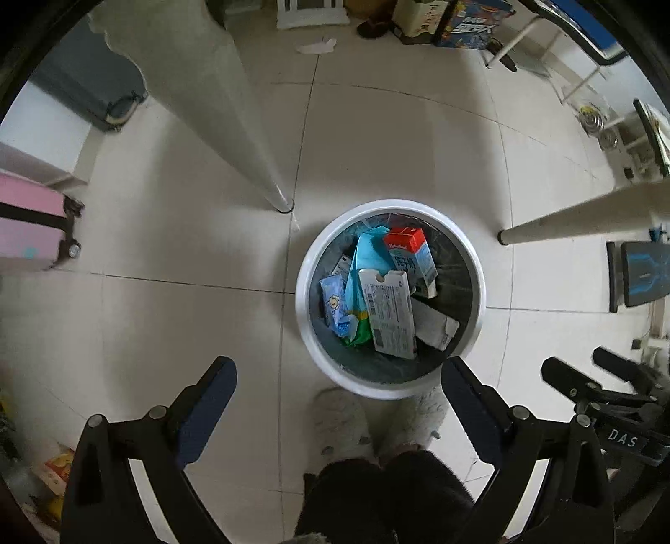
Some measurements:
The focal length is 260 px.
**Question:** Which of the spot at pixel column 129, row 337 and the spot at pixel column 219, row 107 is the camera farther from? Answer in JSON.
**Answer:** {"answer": "spot at pixel column 129, row 337"}

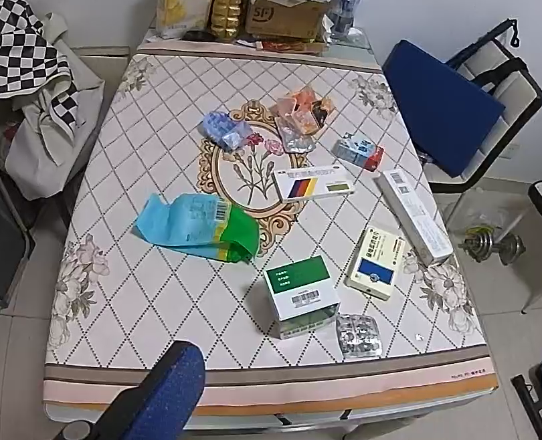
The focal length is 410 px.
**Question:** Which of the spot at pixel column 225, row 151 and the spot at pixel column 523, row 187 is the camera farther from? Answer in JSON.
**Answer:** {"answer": "spot at pixel column 523, row 187"}

